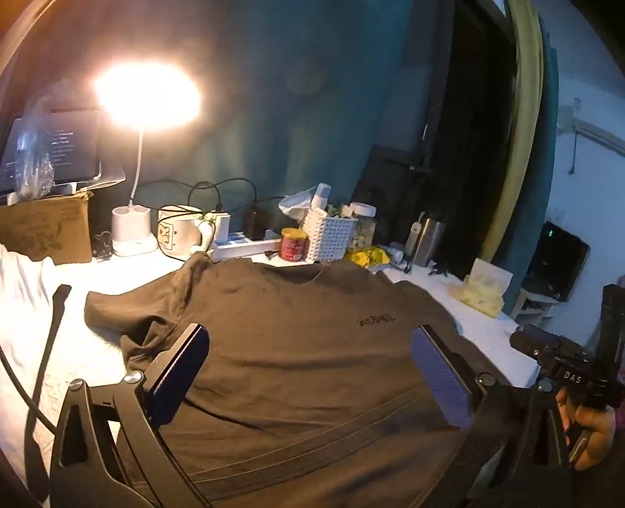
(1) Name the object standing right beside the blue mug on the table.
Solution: The mug is white, not blue; a white lamp stands beside it.
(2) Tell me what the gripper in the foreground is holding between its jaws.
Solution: The gripper's jaws are open and not holding anything.
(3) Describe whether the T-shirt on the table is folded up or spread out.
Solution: The T-shirt is spread out flat on the table.
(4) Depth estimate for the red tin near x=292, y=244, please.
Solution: 510 mm from the camera.
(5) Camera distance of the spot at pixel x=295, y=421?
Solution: 194 mm or so.
